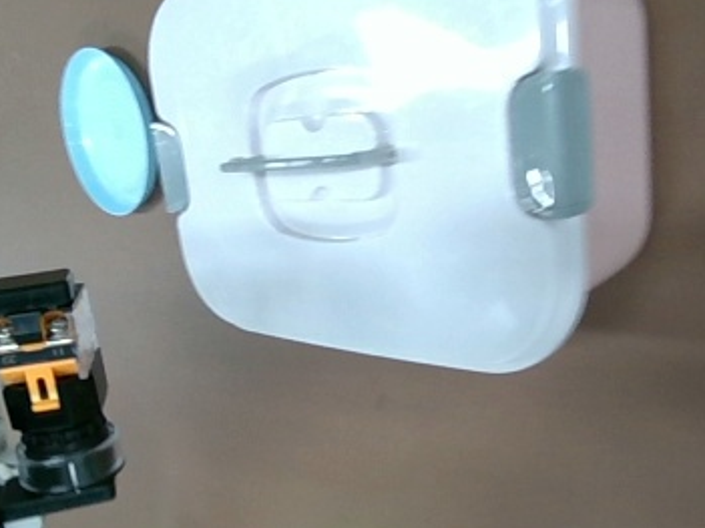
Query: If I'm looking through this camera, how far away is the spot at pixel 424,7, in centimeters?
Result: about 38.9 centimeters
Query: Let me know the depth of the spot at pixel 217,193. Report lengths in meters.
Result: about 0.550 meters
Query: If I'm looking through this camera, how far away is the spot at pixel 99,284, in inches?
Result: about 42.1 inches
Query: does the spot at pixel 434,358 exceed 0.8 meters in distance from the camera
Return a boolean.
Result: false
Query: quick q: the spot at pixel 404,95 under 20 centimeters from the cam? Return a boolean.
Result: false
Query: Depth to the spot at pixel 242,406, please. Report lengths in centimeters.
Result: about 88.7 centimeters
